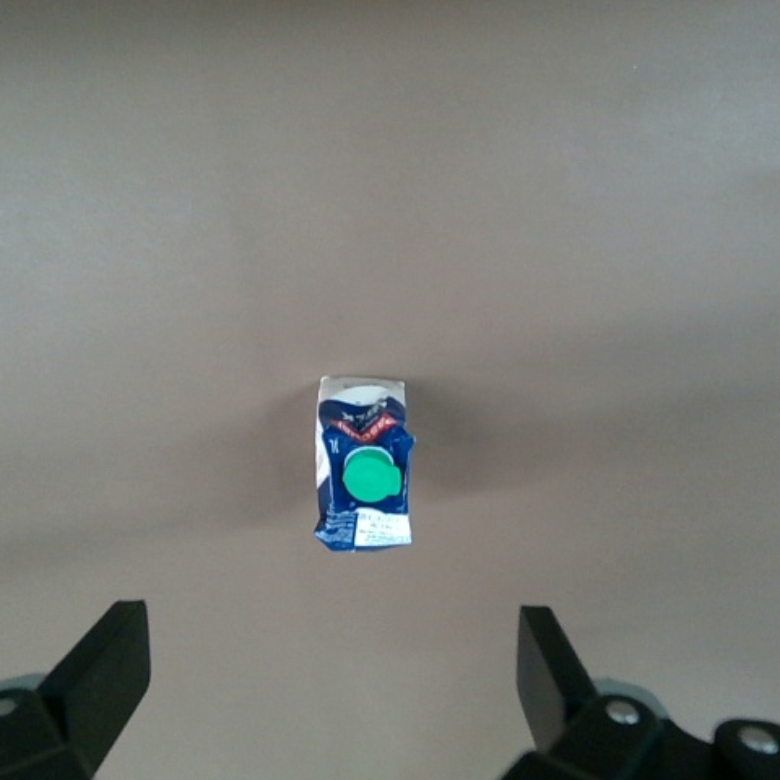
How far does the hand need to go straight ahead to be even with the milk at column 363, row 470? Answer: 227 millimetres
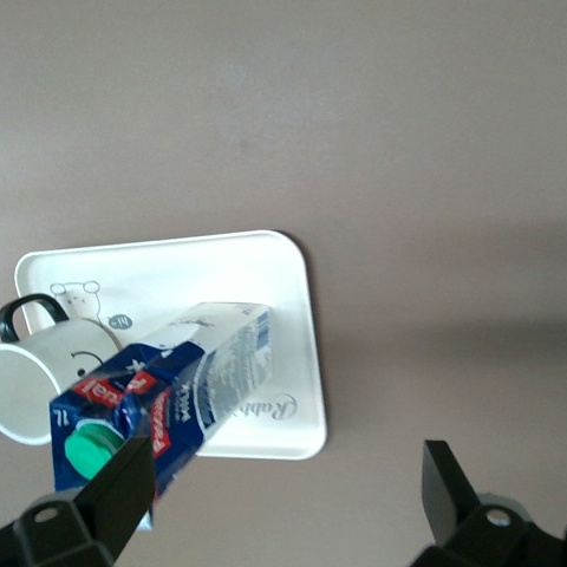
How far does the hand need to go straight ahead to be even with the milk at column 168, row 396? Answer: 108 millimetres
